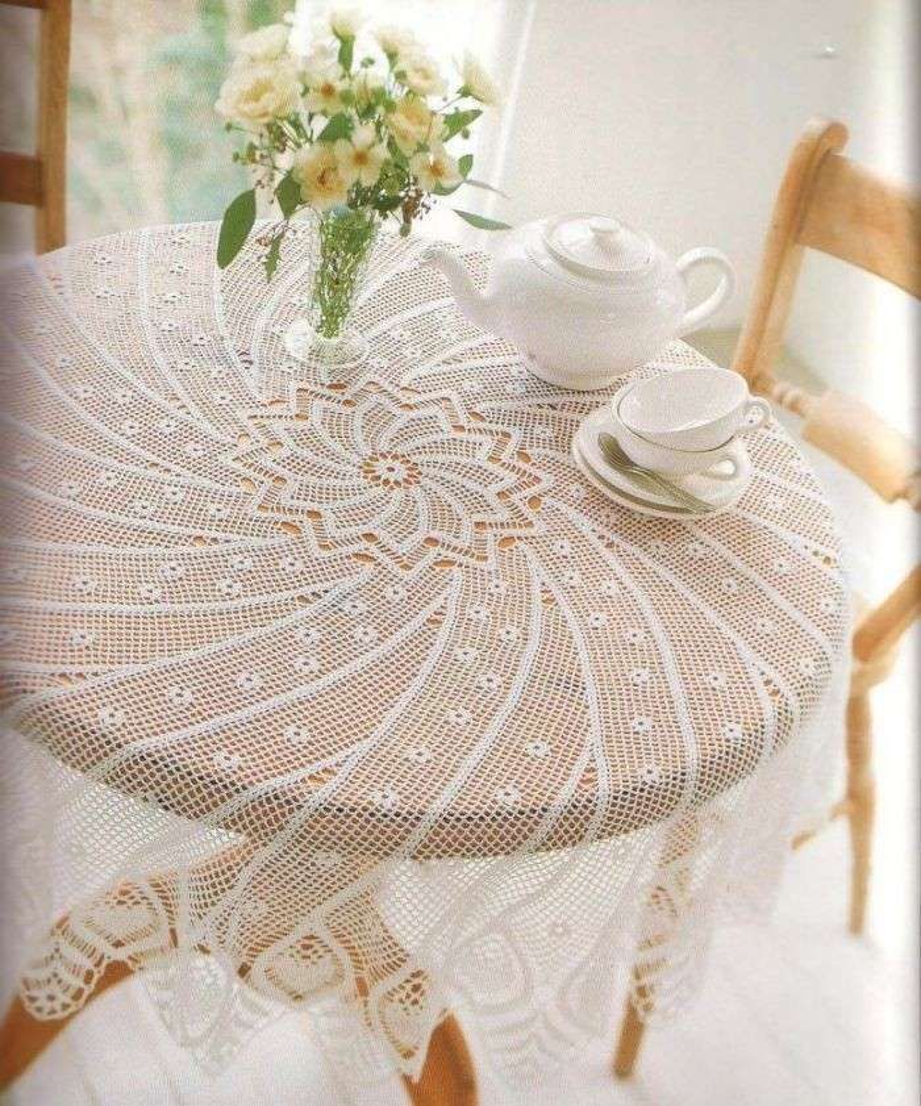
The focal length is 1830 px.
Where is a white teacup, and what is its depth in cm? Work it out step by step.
Location: (691, 408)
Opposite edges: (617, 410), (770, 407)
Size in the image = sqrt((770 - 617)**2 + (410 - 407)**2) = 153 px
Physical size ~ 12.2 cm
Depth = focal length * physical size / size in the image = 1830 * 12.2 / 153 = 145.9 cm
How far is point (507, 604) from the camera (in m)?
1.323
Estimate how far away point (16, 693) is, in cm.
119.1
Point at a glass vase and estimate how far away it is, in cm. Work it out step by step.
Location: (336, 289)
Opposite edges: (320, 362), (353, 208)
Size in the image = sqrt((353 - 320)**2 + (362 - 208)**2) = 157 px
Physical size ~ 12.7 cm
Depth = focal length * physical size / size in the image = 1830 * 12.7 / 157 = 148.0 cm
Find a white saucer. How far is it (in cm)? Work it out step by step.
Location: (644, 496)
Opposite edges: (572, 453), (737, 500)
Size in the image = sqrt((737 - 572)**2 + (500 - 453)**2) = 172 px
Physical size ~ 13.4 cm
Depth = focal length * physical size / size in the image = 1830 * 13.4 / 172 = 142.6 cm
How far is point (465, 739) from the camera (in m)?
1.220
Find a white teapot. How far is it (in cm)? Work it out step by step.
Location: (583, 297)
Opposite edges: (423, 258), (720, 303)
Size in the image = sqrt((720 - 423)**2 + (303 - 258)**2) = 300 px
Physical size ~ 24.3 cm
Depth = focal length * physical size / size in the image = 1830 * 24.3 / 300 = 148.2 cm
